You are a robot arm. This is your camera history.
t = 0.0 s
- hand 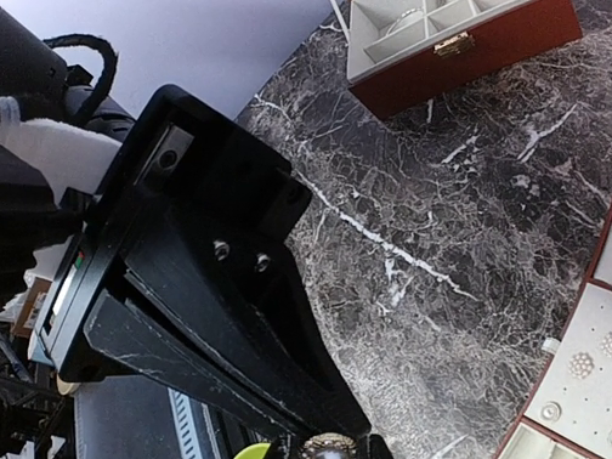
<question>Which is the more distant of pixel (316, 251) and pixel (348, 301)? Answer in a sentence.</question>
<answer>Pixel (316, 251), it's more distant.</answer>
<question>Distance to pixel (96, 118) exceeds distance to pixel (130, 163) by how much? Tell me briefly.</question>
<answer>Approximately 42 mm.</answer>
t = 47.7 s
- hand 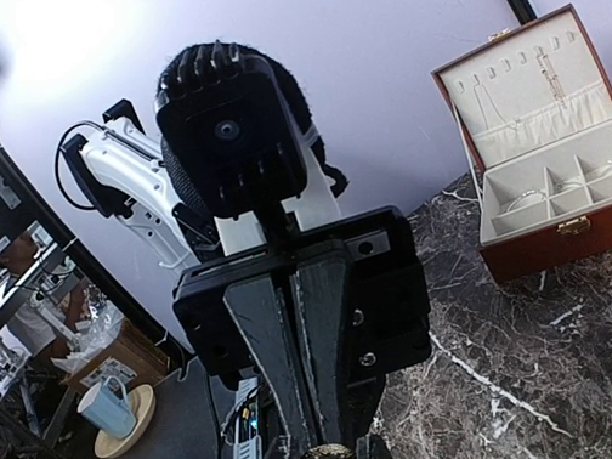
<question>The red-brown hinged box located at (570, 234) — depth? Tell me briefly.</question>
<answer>389 mm or so.</answer>
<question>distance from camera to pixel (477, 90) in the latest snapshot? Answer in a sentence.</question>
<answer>The camera is 543 mm from pixel (477, 90) in the latest snapshot.</answer>
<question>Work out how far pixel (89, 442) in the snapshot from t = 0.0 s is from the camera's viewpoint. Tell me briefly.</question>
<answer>Estimated at 621 mm.</answer>
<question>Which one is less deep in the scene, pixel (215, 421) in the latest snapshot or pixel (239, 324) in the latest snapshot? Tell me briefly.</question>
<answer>Pixel (239, 324) in the latest snapshot.</answer>
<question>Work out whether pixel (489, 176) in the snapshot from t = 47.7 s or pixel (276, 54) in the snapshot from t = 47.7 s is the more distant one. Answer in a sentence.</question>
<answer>Pixel (276, 54) in the snapshot from t = 47.7 s is the farther one.</answer>
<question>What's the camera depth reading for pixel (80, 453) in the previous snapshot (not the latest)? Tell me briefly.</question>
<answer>630 mm or so.</answer>
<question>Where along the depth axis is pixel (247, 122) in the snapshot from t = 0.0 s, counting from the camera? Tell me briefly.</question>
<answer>Around 661 mm.</answer>
